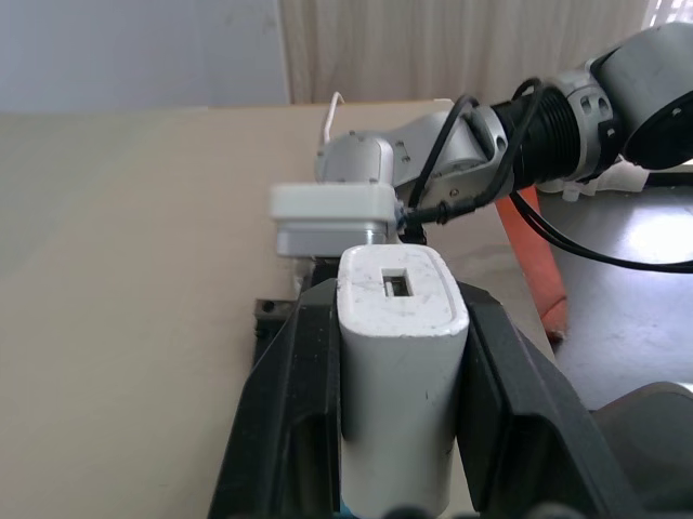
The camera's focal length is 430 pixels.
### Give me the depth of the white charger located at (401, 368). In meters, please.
~0.070 m

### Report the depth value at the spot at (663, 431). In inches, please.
~12.0 in

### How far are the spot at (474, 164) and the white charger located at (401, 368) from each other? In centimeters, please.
~21.3 cm

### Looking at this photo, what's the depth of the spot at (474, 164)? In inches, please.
~10.1 in

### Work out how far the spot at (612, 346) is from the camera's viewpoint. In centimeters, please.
~112.6 cm

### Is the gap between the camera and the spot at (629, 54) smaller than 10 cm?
no

